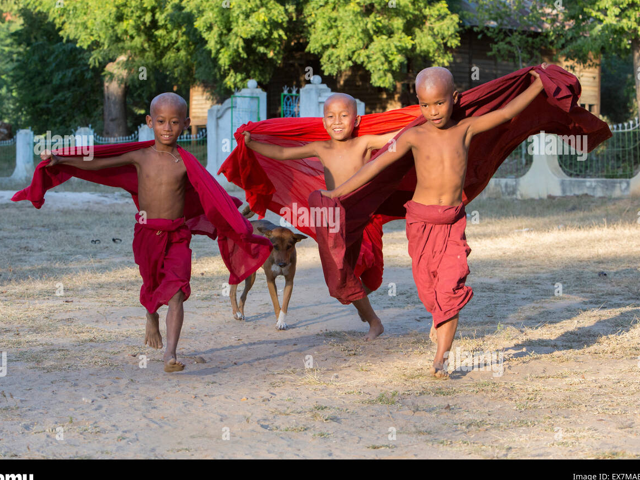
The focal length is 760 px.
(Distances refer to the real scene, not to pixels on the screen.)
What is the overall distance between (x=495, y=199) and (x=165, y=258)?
14.5 metres

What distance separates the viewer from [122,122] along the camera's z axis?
28908 millimetres

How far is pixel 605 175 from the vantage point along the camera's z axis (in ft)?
62.4

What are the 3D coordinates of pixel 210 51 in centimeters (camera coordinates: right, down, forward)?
(-363, -628, 2522)

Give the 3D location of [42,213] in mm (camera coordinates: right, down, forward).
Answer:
(-5894, -570, 16018)

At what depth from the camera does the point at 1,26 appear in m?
50.6

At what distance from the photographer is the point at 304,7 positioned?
78.5ft

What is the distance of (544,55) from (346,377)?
29205 millimetres

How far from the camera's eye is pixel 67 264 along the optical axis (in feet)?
32.5

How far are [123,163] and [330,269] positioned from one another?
5.58ft

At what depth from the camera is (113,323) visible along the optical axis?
672 cm

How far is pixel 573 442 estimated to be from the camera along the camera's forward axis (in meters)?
3.80

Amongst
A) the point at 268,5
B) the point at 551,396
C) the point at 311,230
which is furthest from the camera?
the point at 268,5

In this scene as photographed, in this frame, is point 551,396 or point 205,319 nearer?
point 551,396

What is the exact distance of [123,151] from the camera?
557 cm

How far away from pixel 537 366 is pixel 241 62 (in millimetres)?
21165

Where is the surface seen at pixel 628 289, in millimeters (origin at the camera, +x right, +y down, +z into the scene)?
(3336, 530, 8239)

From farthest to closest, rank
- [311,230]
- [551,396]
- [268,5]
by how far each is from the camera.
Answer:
[268,5] > [311,230] > [551,396]

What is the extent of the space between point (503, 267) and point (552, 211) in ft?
22.5

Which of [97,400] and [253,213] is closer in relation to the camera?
[97,400]

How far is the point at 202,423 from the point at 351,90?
26926 millimetres

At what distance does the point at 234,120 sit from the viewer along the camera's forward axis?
22049mm

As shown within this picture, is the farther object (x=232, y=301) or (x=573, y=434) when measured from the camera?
(x=232, y=301)
